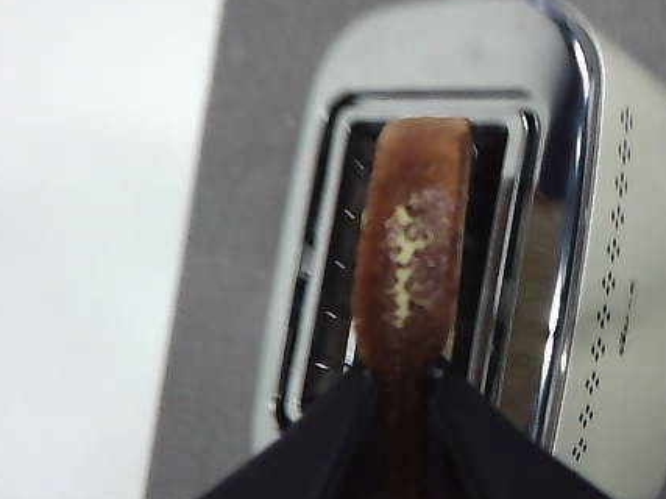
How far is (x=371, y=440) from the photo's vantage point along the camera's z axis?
11.6 cm

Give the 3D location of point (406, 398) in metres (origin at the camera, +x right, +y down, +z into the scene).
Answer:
(0.012, 0.025, 0.119)

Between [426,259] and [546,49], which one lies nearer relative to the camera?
[426,259]

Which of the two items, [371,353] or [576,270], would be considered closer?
[371,353]

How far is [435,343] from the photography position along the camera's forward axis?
12.0cm

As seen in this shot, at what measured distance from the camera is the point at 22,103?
613 millimetres

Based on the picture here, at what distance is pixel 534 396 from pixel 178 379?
52.9 cm

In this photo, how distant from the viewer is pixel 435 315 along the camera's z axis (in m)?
0.120

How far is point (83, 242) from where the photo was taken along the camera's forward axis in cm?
66.6

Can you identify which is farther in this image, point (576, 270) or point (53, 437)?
point (53, 437)

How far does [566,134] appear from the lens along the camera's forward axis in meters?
0.259

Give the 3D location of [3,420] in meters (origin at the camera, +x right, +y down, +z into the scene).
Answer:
(-0.280, 0.146, 0.645)

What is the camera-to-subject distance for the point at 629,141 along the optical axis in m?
0.280

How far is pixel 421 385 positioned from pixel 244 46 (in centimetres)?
62.7

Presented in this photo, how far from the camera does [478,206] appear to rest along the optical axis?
0.923ft

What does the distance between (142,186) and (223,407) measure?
8.80 inches

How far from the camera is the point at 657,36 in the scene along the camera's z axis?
0.416 meters

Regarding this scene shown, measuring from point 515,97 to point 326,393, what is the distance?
197mm

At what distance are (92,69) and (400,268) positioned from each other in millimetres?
595

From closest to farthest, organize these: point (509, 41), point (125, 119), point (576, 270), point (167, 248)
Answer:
point (576, 270) < point (509, 41) < point (125, 119) < point (167, 248)

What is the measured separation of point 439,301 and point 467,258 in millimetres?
166

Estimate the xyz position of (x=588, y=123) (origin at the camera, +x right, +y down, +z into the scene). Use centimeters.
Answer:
(9.6, -4.7, 25.7)

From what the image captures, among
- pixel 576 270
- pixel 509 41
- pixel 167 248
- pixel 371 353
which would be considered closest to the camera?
pixel 371 353
